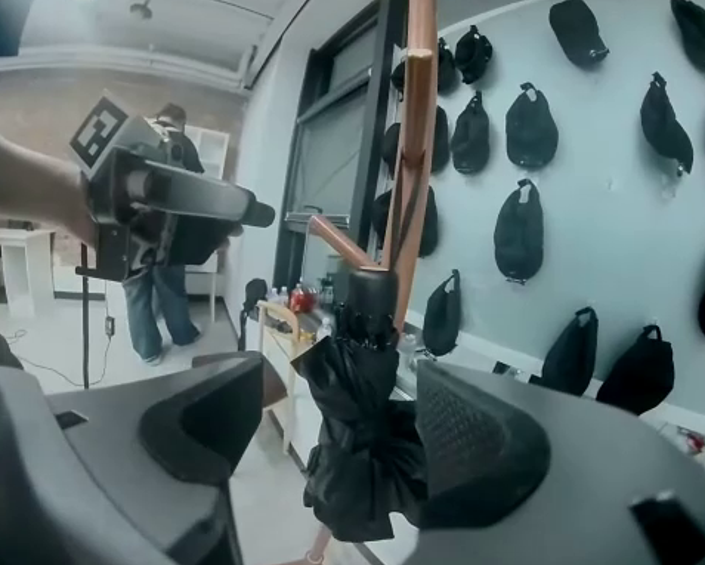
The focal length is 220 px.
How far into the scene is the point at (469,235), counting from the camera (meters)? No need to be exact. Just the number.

0.68

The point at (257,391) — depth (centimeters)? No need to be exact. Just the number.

9

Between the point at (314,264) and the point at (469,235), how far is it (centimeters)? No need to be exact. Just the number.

122

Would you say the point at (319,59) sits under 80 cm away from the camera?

No

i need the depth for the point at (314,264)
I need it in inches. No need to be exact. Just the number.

67

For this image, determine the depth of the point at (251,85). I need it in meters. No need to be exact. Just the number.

1.84

